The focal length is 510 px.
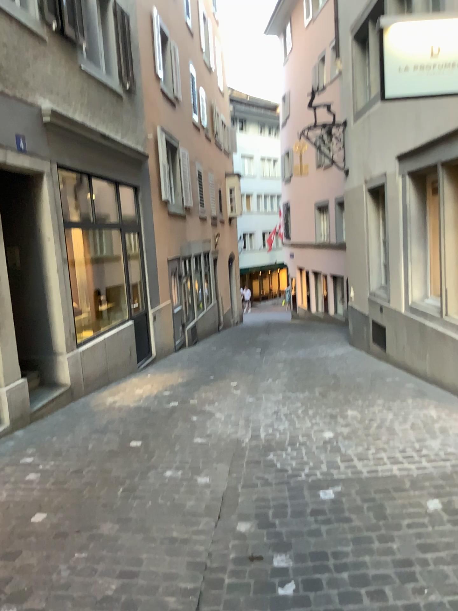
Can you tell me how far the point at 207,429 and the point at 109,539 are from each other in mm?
1840

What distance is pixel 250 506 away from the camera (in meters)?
2.89

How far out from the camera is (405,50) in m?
3.76

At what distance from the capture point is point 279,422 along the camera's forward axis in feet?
14.7

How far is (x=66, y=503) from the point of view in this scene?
9.89 feet

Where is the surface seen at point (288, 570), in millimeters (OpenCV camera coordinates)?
(270, 1207, 2246)

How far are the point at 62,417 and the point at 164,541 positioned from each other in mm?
2707

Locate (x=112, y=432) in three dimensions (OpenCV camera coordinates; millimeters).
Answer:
(-1000, 1149, 4359)

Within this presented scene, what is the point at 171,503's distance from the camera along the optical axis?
117 inches

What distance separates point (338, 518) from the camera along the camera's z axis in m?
2.66

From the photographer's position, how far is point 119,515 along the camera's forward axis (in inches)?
112

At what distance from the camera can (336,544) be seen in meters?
2.42

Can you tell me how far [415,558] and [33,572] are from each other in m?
1.72

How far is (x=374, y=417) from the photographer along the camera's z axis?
4367 millimetres

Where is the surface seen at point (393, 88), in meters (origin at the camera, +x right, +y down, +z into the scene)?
(1.28, -1.63, 3.92)
